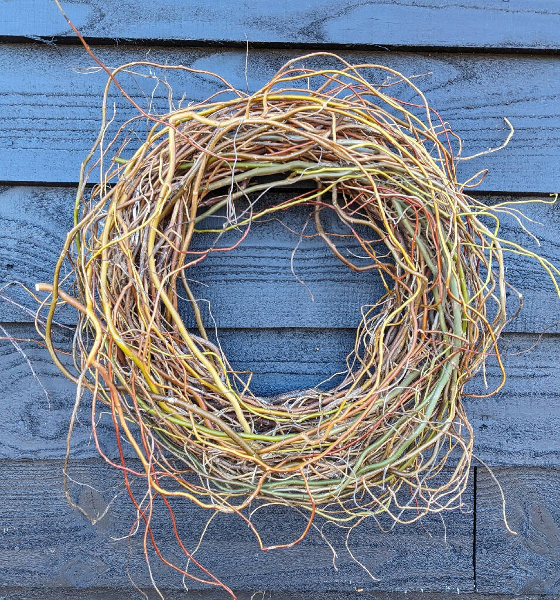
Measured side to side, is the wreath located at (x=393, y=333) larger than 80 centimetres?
No.

